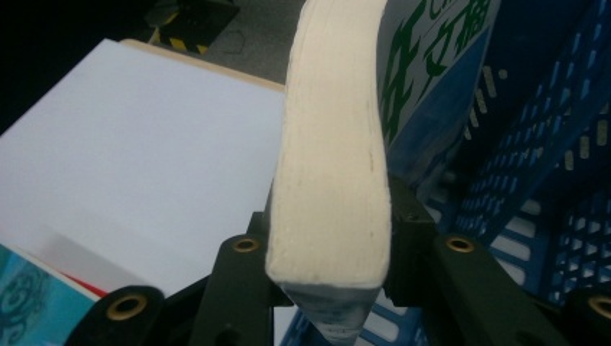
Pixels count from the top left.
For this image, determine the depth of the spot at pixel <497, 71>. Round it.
9 inches.
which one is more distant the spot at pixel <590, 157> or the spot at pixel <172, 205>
The spot at pixel <172, 205>.
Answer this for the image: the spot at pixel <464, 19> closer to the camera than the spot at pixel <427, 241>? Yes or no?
No.
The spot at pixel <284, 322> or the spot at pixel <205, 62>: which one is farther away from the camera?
The spot at pixel <205, 62>.
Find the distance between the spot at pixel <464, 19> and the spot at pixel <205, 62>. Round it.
16 inches.
